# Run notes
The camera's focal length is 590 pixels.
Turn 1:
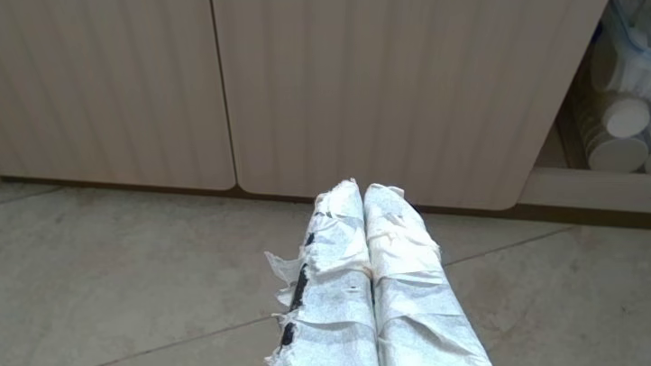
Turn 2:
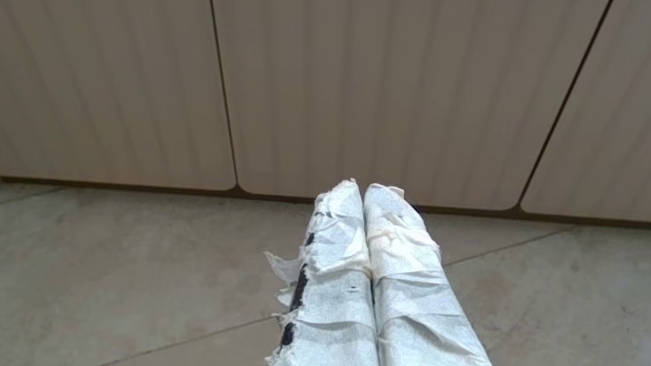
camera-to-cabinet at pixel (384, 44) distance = 69.4 centimeters
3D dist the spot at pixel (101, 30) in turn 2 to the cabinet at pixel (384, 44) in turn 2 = 32.8 centimeters
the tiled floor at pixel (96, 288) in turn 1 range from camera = 84.6 centimeters
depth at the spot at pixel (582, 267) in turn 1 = 89.9 centimeters
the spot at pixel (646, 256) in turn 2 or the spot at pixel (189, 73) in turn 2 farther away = The spot at pixel (646, 256) in turn 2
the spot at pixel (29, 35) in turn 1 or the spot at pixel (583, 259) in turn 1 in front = The spot at pixel (29, 35) in turn 1
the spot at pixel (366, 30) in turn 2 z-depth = 68.1 centimeters
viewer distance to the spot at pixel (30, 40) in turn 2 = 72.0 centimeters
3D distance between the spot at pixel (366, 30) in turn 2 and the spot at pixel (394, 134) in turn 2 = 16.7 centimeters
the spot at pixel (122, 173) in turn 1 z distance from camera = 90.4 centimeters
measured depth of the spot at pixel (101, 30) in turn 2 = 70.2 centimeters
